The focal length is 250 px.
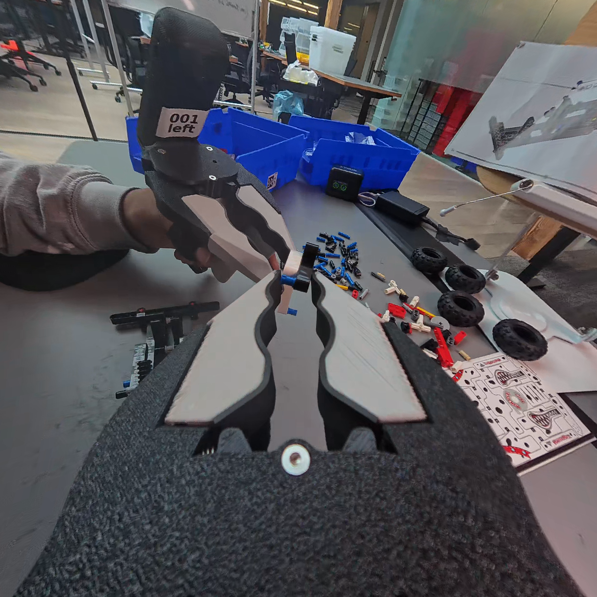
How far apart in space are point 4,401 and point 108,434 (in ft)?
0.748

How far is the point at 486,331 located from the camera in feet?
1.106

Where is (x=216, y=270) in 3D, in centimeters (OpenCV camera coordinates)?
(-7.3, -2.5, 22.1)

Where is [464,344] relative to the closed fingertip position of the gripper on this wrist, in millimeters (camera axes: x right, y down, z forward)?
(210, 73, 165)

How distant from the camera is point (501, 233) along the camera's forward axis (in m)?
2.420

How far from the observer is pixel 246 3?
1.723m

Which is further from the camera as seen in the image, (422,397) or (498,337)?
(498,337)

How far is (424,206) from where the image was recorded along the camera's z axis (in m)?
0.561

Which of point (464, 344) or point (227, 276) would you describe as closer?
point (227, 276)

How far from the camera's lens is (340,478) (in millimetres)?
49

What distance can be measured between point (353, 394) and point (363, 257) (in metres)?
0.379

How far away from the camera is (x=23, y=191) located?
0.778 ft

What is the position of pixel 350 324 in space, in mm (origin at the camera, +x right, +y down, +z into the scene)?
(20, 10, 95)

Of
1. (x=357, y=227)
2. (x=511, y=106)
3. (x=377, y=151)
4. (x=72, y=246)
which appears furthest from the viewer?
(x=377, y=151)

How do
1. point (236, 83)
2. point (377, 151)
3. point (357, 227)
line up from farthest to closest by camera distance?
point (236, 83), point (377, 151), point (357, 227)

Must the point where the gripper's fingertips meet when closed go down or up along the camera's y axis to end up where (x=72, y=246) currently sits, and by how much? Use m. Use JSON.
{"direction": "up", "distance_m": 0.041}

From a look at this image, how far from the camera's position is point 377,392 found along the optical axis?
7.0 centimetres

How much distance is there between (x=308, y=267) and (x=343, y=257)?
0.918 feet

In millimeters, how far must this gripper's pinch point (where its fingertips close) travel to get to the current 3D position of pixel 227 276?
86

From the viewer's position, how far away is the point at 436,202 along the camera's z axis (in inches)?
107.67

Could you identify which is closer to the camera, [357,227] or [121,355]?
[121,355]

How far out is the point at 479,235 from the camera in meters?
2.287

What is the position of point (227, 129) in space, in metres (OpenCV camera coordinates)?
(-0.172, -0.410, 0.607)

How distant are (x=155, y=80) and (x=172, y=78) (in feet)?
0.044

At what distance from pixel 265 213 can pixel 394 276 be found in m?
0.261

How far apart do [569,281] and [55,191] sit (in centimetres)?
294.3

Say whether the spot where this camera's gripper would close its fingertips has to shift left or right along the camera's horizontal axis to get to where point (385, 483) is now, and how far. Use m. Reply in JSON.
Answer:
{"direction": "right", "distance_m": 0.017}
